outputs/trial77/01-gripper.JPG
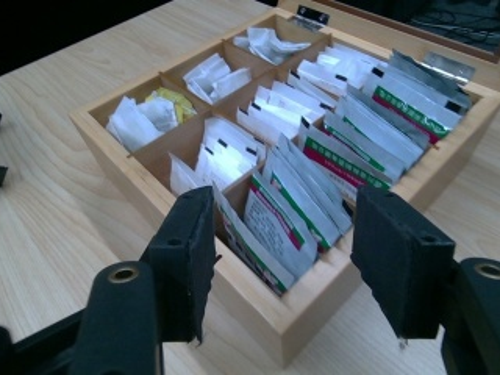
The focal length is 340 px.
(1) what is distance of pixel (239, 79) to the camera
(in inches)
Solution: The depth is 12 inches.
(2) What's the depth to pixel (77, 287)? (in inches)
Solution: Estimated at 10 inches.
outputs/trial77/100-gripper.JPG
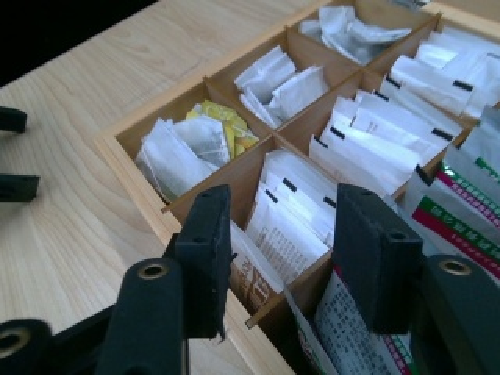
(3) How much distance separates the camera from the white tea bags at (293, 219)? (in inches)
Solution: Estimated at 7 inches.
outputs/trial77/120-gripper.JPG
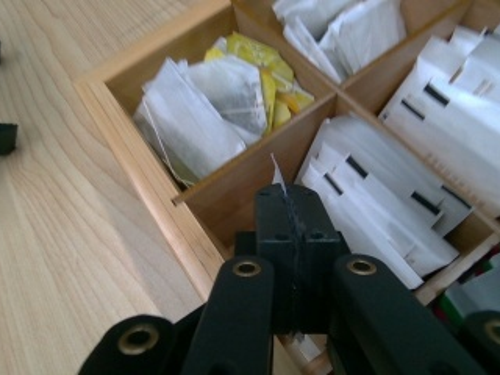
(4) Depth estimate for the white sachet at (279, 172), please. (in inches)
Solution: About 5 inches from the camera.
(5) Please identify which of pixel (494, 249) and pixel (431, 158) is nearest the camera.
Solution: Looks like pixel (494, 249).
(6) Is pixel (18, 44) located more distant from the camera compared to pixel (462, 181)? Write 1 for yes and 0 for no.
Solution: 1
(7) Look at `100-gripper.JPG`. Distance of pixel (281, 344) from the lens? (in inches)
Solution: About 6 inches.
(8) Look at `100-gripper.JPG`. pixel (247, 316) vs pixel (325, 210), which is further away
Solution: Pixel (325, 210).
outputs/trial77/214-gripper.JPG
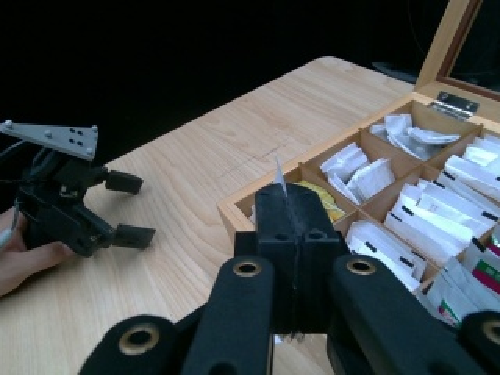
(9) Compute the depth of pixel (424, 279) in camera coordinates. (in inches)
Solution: The depth is 8 inches.
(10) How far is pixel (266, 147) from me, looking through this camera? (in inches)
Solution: The camera is 18 inches from pixel (266, 147).
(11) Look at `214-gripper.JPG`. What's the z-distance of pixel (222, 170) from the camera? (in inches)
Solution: Pixel (222, 170) sits about 17 inches away.
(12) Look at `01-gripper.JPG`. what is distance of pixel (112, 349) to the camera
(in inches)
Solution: About 2 inches.
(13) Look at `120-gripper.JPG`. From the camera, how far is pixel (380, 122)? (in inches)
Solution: That's 5 inches.
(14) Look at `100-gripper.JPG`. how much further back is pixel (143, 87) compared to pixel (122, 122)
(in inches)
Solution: The gap is 6 inches.
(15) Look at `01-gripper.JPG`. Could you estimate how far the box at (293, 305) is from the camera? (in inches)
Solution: 6 inches, roughly.
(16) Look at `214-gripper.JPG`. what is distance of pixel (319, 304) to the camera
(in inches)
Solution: That's 3 inches.
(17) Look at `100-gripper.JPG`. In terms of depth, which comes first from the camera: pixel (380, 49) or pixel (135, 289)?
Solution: Pixel (135, 289).
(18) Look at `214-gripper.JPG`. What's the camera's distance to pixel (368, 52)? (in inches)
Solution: Approximately 57 inches.
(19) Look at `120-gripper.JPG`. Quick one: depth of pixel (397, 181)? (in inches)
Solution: Approximately 4 inches.
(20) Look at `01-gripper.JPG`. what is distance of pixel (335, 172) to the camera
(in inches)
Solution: Its depth is about 8 inches.
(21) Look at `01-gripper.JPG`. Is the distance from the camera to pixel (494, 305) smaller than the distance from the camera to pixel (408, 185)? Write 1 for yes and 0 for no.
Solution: 1
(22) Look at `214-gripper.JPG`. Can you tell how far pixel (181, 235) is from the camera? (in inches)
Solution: Maybe 14 inches.
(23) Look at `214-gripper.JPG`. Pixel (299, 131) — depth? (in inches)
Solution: About 18 inches.
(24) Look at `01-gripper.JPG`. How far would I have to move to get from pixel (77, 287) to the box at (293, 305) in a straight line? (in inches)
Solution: approx 7 inches
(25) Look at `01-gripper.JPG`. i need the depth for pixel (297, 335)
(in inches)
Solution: 7 inches.
